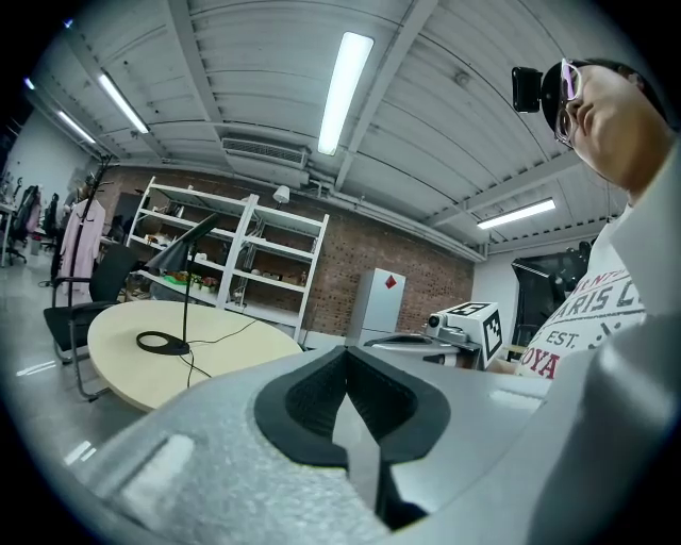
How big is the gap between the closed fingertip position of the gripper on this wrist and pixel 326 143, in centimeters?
182.9

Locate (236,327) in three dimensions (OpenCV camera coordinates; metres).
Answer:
(-0.625, 0.349, 0.822)

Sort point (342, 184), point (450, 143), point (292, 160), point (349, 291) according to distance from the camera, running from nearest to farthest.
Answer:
point (450, 143), point (292, 160), point (342, 184), point (349, 291)

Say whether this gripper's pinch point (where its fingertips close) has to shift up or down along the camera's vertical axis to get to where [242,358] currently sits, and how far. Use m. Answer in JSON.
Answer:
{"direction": "down", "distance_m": 0.316}

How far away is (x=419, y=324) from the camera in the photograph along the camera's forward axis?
9.267 feet

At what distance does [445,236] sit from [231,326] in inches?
127.77

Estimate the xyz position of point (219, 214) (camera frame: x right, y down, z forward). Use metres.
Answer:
(-2.017, -0.895, 2.198)

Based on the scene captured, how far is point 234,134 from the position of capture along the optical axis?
5.449ft

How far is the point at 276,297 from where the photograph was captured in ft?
7.753

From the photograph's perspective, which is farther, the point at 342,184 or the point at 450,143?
the point at 342,184

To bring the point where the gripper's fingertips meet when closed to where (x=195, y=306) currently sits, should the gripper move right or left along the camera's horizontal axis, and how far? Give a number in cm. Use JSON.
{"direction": "left", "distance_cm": 101.6}

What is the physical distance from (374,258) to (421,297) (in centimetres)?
123.4

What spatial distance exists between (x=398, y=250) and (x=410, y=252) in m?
0.260

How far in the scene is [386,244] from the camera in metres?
2.814

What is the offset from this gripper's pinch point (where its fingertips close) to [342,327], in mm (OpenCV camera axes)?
(-8, 908, 2424)

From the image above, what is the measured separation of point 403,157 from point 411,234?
157.5 cm

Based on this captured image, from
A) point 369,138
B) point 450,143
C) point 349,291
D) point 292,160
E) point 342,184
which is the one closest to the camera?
point 450,143

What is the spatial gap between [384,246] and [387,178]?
3.776 feet

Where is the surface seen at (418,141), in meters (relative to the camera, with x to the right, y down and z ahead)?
(0.836, -1.398, 1.381)

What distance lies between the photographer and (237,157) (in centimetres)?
182.1

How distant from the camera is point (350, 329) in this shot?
2.382 m

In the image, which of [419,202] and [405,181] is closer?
[405,181]

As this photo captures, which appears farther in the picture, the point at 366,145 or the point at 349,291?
the point at 349,291

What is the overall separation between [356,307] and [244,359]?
6.317ft

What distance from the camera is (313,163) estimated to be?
2.156 meters

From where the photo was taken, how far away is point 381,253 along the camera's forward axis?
277.6 centimetres

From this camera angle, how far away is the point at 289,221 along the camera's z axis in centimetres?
208.5
